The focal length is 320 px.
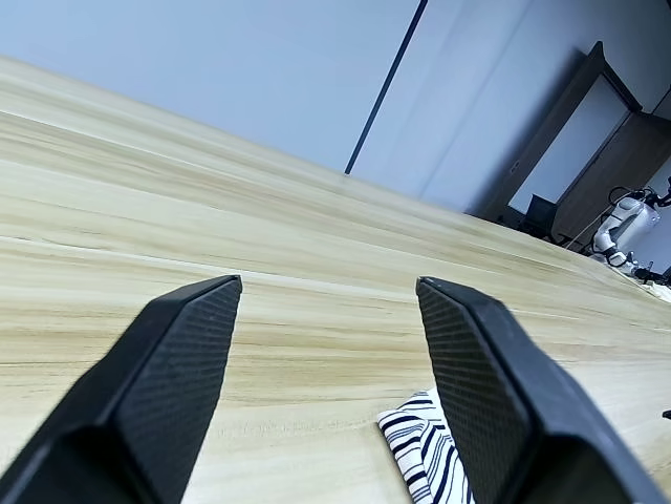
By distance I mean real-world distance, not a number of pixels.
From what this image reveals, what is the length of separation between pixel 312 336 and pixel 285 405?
2.94 inches

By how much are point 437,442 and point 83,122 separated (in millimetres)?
570

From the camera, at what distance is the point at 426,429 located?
0.244 metres

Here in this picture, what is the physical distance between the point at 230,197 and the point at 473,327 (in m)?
0.422

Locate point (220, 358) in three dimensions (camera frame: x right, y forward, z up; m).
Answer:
(-0.032, 0.088, -0.024)

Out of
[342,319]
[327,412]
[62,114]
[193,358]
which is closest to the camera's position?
[193,358]

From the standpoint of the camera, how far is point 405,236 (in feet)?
2.010

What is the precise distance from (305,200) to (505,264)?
51.6cm

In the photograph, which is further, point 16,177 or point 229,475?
point 16,177

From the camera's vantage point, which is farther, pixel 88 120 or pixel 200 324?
pixel 88 120

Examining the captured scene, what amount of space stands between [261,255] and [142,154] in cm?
23.6

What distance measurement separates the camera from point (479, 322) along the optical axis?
0.220ft

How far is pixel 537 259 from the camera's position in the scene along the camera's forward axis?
0.964 metres

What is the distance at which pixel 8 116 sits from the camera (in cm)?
36.4

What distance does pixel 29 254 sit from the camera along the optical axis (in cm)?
22.6

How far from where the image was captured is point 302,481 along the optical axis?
0.182 m

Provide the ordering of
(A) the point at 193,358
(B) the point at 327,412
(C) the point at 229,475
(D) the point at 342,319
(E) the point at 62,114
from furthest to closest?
(E) the point at 62,114
(D) the point at 342,319
(B) the point at 327,412
(C) the point at 229,475
(A) the point at 193,358

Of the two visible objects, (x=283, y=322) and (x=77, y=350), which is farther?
(x=283, y=322)

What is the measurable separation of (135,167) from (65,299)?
0.243 metres

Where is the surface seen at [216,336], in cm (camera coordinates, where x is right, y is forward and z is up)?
(-3.2, 8.5, -1.8)

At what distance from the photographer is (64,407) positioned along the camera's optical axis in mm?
48

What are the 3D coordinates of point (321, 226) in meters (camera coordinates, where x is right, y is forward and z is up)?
(-0.024, 0.487, 0.067)

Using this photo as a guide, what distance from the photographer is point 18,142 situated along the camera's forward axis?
33.0 centimetres
